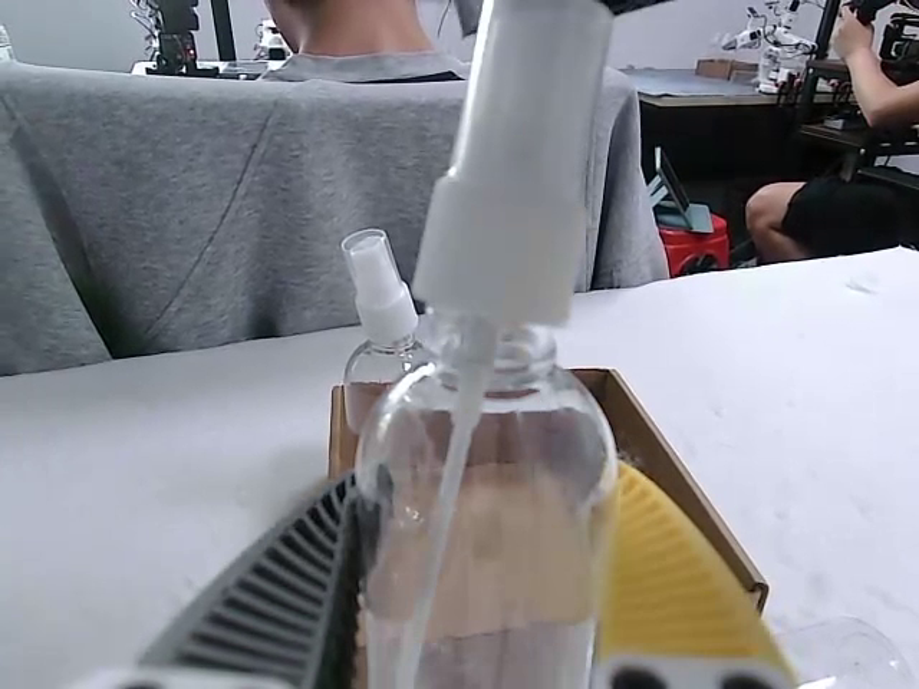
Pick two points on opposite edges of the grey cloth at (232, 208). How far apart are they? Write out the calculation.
True size ≈ 17.6 cm
Edge pixels: (232, 82), (232, 342)
Size in pixels = 342 - 82 = 260 px
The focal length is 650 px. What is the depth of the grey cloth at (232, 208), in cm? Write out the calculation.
Distance from the camera = focal length × true size / size in pixels = 650 × 17.6 / 260 = 44.0 cm
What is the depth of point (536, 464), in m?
0.098
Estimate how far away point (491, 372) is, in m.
0.096
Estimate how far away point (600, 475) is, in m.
0.104
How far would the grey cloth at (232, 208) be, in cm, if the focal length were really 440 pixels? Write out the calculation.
Distance from the camera = focal length × true size / size in pixels = 440 × 17.6 / 260 = 29.8 cm
